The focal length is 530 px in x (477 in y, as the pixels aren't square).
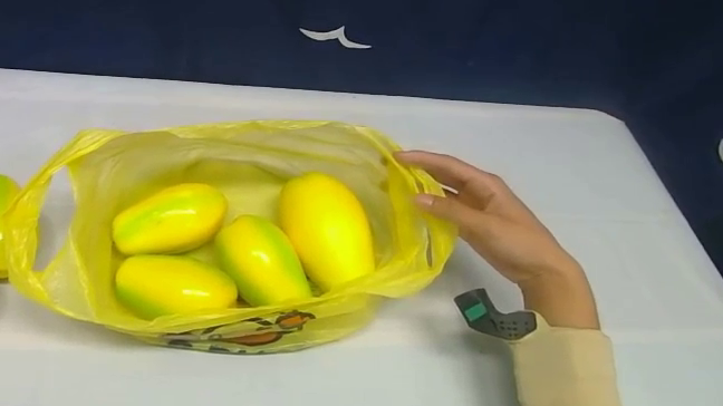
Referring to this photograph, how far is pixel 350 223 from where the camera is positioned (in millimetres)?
501

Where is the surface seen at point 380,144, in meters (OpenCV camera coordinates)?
(0.016, -0.057, 0.478)

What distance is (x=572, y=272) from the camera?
1.489 ft

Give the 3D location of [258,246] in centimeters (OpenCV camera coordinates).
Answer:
(-9.1, 4.4, 47.5)

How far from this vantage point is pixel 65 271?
365mm

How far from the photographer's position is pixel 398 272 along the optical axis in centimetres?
45.5

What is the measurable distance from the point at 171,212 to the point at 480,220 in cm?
26.2

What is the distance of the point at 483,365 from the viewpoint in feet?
1.753

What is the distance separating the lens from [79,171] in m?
0.384

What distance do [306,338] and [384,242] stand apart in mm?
124

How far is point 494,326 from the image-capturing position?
0.458m

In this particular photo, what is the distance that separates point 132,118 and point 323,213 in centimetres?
28.8

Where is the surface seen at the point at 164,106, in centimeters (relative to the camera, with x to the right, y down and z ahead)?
(-24.3, -13.2, 62.2)

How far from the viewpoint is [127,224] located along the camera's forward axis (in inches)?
17.81

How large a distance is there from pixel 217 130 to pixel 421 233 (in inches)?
7.84

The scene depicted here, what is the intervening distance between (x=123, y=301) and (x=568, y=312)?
35.2cm

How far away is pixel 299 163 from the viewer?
580mm

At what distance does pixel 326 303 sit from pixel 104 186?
22.2 centimetres
